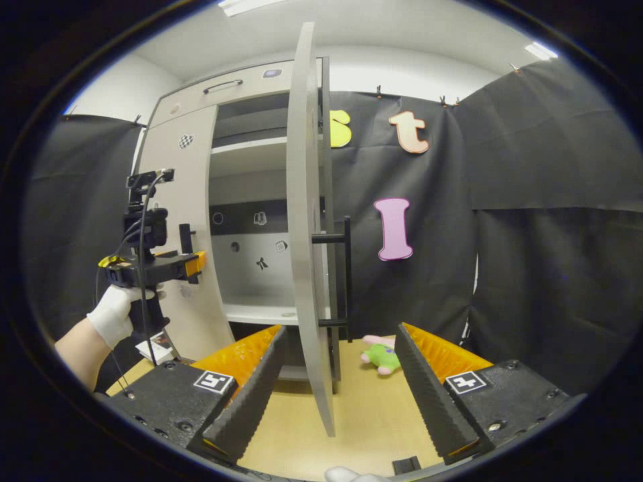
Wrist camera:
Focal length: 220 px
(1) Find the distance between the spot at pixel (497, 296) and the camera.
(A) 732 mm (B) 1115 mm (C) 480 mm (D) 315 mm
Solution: (A) 732 mm
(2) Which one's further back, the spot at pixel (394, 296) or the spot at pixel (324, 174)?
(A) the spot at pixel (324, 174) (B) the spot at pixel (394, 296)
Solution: (B) the spot at pixel (394, 296)
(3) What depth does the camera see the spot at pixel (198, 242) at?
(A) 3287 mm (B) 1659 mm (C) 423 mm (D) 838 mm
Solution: (C) 423 mm
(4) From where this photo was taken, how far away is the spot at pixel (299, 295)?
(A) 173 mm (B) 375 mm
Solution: (A) 173 mm
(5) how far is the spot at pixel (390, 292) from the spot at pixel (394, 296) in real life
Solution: 32 mm
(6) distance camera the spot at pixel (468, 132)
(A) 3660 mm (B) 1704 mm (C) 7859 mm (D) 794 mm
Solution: (D) 794 mm
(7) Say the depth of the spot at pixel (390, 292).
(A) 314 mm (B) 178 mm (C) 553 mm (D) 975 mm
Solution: (D) 975 mm
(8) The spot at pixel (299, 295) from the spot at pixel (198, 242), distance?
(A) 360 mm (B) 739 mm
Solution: (A) 360 mm
